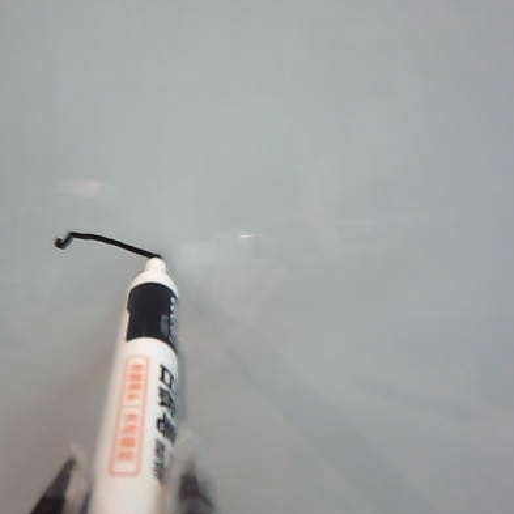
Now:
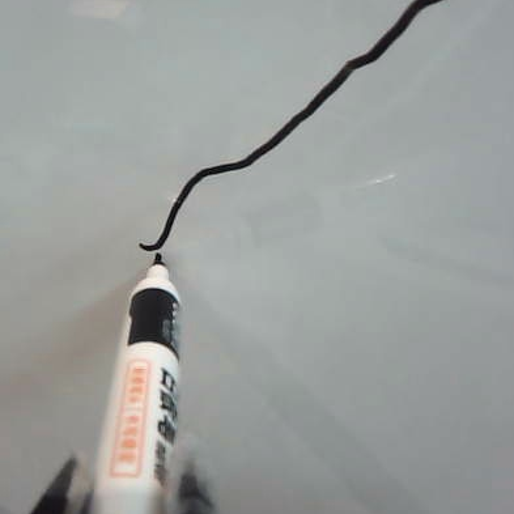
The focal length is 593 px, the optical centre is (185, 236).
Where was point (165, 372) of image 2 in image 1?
moved
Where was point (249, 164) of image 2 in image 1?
hidden
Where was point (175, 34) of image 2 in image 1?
[64, 294]
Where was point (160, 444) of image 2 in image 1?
on the gripper
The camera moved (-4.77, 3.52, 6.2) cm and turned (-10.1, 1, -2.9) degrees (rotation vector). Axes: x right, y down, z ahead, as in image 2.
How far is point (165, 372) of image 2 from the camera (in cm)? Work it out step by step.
In image 1: it moved, so can't triangulate
Depth by eye ≈ 12.4 cm
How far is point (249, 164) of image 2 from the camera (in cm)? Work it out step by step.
In image 1: hidden, so can't triangulate
Depth by eye ≈ 16.7 cm
